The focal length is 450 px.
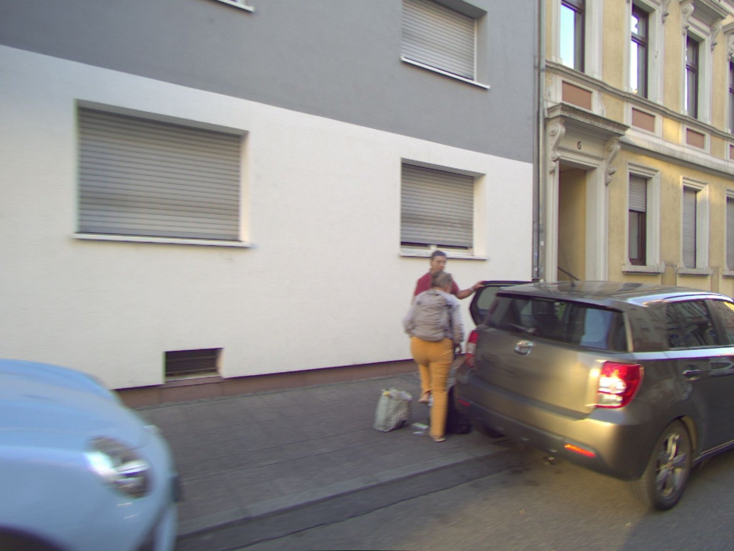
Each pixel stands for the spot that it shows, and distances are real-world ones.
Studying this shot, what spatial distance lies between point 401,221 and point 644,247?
7.11m

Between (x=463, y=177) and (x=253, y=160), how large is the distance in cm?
380

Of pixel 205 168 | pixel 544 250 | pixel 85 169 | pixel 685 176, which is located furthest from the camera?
pixel 685 176

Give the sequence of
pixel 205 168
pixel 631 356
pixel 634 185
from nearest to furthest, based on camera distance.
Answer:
1. pixel 631 356
2. pixel 205 168
3. pixel 634 185

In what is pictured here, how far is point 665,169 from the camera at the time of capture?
11100 millimetres

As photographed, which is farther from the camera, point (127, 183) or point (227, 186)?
point (227, 186)

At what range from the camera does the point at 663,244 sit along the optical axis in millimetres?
11012

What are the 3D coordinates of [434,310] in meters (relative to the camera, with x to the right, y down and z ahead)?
(0.62, 0.31, 4.13)

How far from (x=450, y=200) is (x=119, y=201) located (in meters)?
4.86

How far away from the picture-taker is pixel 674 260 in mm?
11309

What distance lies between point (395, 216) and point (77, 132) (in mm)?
3972

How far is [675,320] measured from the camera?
11.3ft

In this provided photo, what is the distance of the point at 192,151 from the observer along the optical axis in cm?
535

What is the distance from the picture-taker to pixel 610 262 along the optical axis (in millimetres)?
9751

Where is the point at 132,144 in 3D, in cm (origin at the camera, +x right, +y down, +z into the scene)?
(-259, -140, 500)

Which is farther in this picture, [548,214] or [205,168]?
[548,214]

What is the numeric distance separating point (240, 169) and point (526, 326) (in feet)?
12.6

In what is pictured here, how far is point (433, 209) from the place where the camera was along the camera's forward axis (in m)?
7.33

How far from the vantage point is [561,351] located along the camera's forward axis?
3.21 metres

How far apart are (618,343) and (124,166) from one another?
198 inches

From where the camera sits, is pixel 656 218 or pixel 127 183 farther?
pixel 656 218

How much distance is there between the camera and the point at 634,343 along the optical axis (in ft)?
10.2

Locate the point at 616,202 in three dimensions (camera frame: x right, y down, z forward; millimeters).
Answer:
(5460, -1538, 9916)
